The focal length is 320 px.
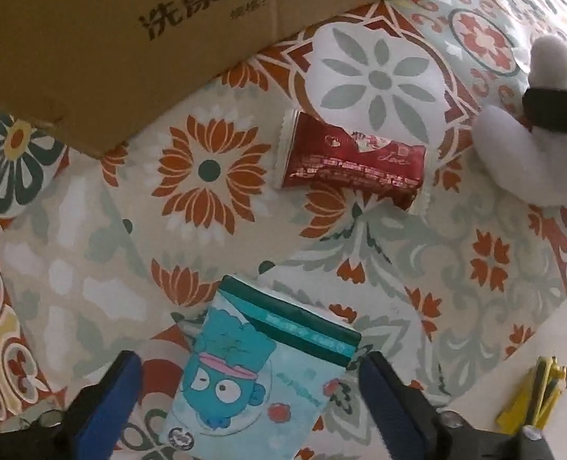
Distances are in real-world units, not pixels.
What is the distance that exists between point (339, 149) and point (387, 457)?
140 mm

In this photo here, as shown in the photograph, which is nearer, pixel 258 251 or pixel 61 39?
pixel 61 39

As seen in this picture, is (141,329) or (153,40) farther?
(141,329)

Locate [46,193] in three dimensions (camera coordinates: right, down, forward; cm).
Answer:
(-12.5, -2.4, 13.6)

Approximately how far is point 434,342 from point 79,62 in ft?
0.57

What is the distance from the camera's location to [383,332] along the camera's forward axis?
0.12 m

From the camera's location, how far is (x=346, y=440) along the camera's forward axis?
11.9 centimetres

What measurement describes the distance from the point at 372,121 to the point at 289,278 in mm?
79

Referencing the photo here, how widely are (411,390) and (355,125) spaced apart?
108 millimetres

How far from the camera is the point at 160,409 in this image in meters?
0.12

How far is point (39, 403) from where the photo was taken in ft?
0.40

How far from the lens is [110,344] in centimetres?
12.6

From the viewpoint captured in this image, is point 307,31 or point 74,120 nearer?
point 74,120

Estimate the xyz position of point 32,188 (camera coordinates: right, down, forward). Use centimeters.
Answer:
(-13.8, -2.8, 13.7)

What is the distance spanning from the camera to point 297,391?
97mm

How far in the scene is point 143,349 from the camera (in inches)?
4.95

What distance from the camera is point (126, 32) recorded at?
7.8cm

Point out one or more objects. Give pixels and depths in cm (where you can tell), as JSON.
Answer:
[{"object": "yellow clip", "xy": [533, 395]}, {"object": "cardboard box", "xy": [150, 13], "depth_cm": 7.7}, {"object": "light blue cartoon-face pouch", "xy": [254, 384], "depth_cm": 9.6}, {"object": "red snack packet", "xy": [353, 162], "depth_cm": 11.4}]
